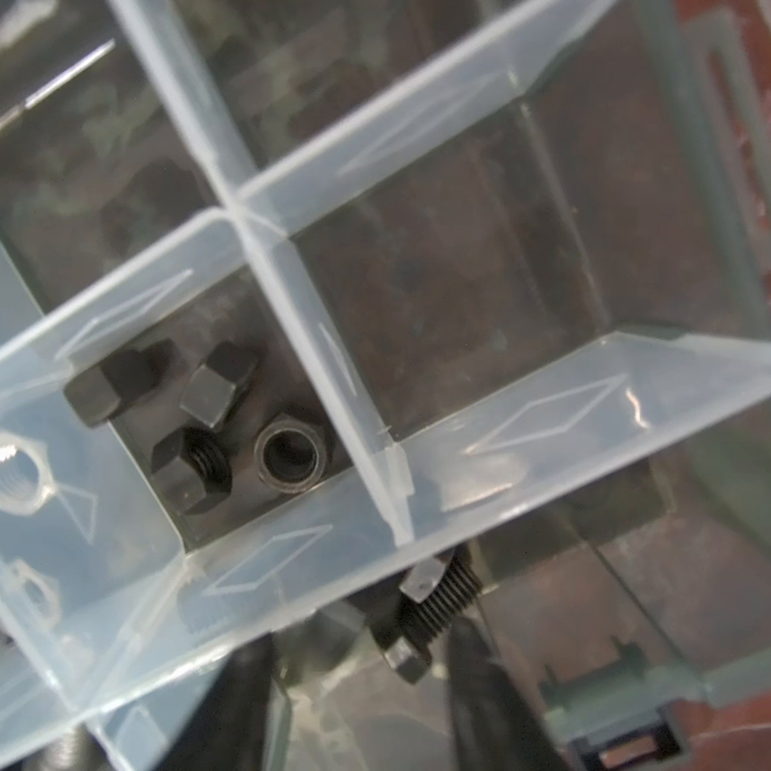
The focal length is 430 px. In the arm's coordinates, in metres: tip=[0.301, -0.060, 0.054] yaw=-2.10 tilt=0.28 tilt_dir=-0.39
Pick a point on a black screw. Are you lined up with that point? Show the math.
Black screw: pixel (425, 610)
Going straight down, the gripper lands at: (365, 529)
Gap right in the picture ≈ 0.018 m
Gap up in the picture ≈ -0.015 m
Picture right, in the arm's axes = (cos(yaw), sin(yaw)) = (cos(-2.10), sin(-2.10)) = (-0.505, -0.863)
Picture up, in the arm's axes = (-sin(yaw), cos(yaw)) = (0.863, -0.505)
Move = gap right × picture right + gap up × picture up = 0.018 × (-0.505, -0.863) + (-0.015) × (0.863, -0.505) = (-0.022, -0.008) m
New position = tip + move = (0.301, -0.060) + (-0.022, -0.008) = (0.279, -0.068) m
Length of the move = √((-0.022)² + (-0.008)²) = 0.023 m
Lined up (within 0.02 m)? 0.023 ≥ 0.02, so no
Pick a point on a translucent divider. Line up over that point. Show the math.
Translucent divider: pixel (288, 574)
Going straight down, the gripper lands at: (365, 529)
Gap right in the picture ≈ -0.016 m
Gap up in the picture ≈ 0.013 m (as if seen from straight overhead; perspective puts the point's pixel below the landing spot)
Picture right, in the arm's axes = (cos(yaw), sin(yaw)) = (cos(-2.10), sin(-2.10)) = (-0.505, -0.863)
Picture up, in the arm's axes = (-sin(yaw), cos(yaw)) = (0.863, -0.505)
Move = gap right × picture right + gap up × picture up = -0.016 × (-0.505, -0.863) + 0.013 × (0.863, -0.505) = (0.019, 0.007) m
New position = tip + move = (0.301, -0.060) + (0.019, 0.007) = (0.320, -0.053) m
Length of the move = √(0.019² + 0.007²) = 0.02025 m
Lined up before moving (within 0.02 m)? 0.02025 ≥ 0.02, so no
